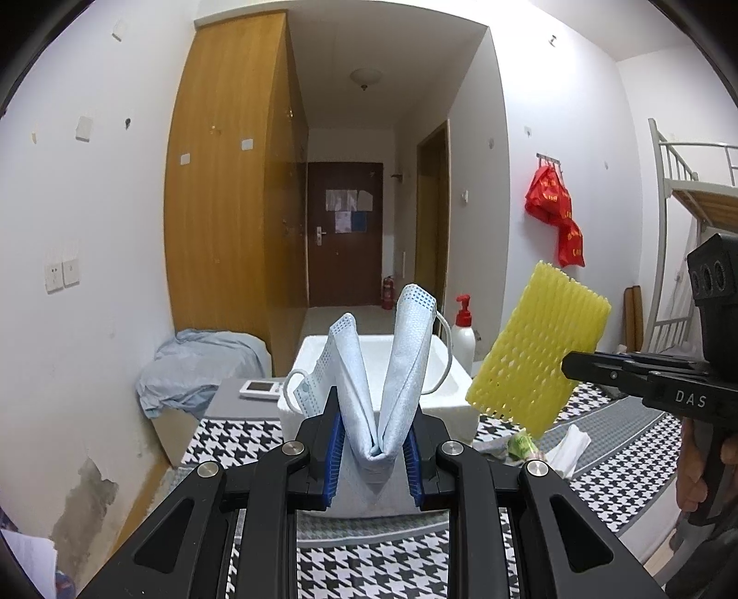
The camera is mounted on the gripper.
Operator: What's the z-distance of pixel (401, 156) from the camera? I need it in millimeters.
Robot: approximately 3195 mm
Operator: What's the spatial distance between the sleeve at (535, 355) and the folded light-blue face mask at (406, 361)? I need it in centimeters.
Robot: approximately 11.6 cm
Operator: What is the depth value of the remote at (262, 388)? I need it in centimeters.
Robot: approximately 51.4 cm
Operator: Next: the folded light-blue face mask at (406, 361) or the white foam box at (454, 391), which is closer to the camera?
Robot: the folded light-blue face mask
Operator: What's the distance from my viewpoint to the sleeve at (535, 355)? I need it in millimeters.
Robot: approximately 168 mm
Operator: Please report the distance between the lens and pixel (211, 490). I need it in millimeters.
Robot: approximately 58 mm
